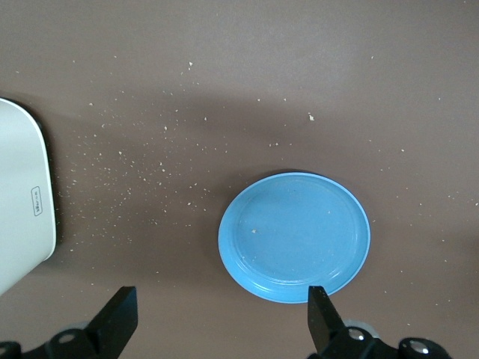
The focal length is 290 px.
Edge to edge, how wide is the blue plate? 19.5 cm.
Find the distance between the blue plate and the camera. 39.7 cm.
